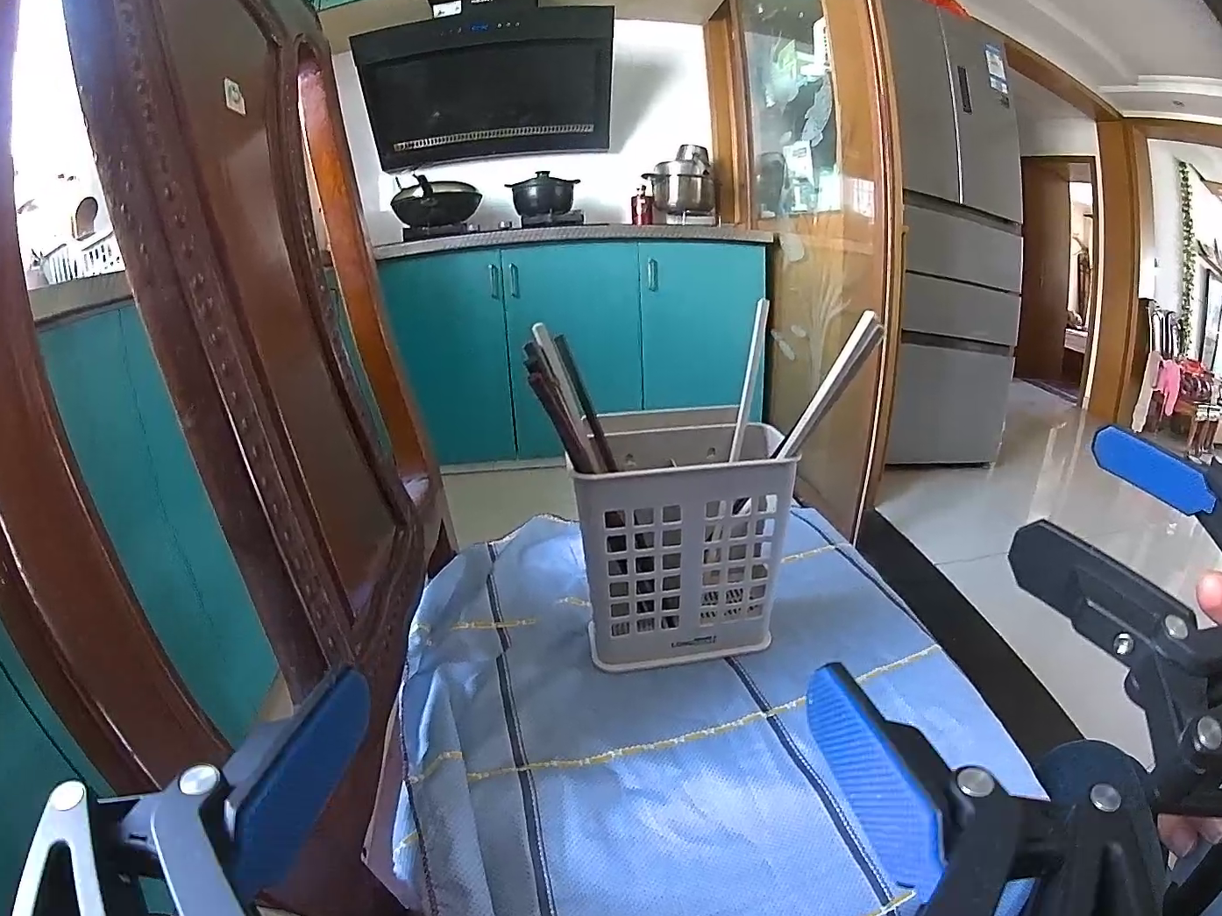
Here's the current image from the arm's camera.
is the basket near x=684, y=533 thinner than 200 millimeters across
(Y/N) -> Y
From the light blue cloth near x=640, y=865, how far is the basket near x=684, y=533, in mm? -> roughly 193 millimeters
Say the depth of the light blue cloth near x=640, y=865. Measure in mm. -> 231 millimeters, roughly.
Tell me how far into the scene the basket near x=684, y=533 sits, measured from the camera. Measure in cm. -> 32.3 centimeters or so.
